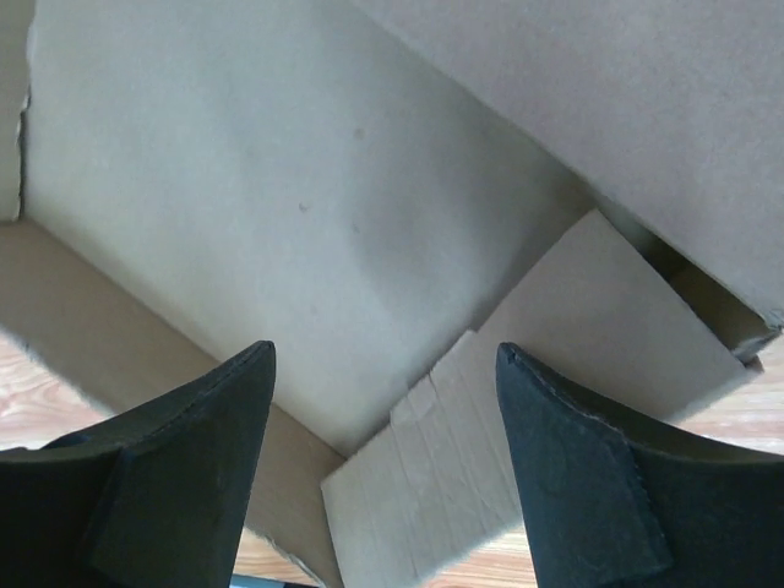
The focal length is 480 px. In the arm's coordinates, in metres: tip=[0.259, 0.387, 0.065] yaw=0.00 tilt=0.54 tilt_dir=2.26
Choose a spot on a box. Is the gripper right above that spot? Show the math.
Box: pixel (249, 170)
Going straight down, the gripper lands at: (414, 292)
Gap right in the picture ≈ -0.069 m
Gap up in the picture ≈ 0.042 m
Picture right, in the arm's axes = (cos(yaw), sin(yaw)) = (cos(0.00), sin(0.00)) = (1.000, 0.000)
Picture up, in the arm's axes = (-sin(yaw), cos(yaw)) = (0.000, 1.000)
Move = gap right × picture right + gap up × picture up = -0.069 × (1.000, 0.000) + 0.042 × (0.000, 1.000) = (-0.069, 0.042) m
Goal = tip + move = (0.259, 0.387) + (-0.069, 0.042) = (0.190, 0.429) m
Length of the move = √((-0.069)² + 0.042²) = 0.081 m
Lined up (within 0.02 m)? 0.081 ≥ 0.02, so no
